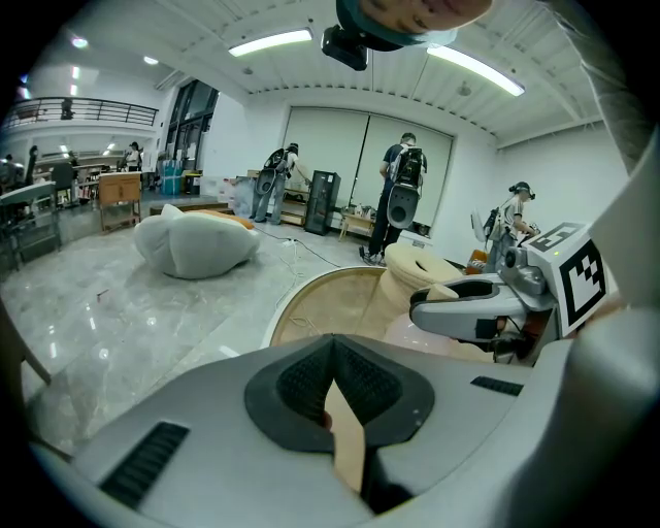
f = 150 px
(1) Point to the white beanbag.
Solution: x=196, y=242
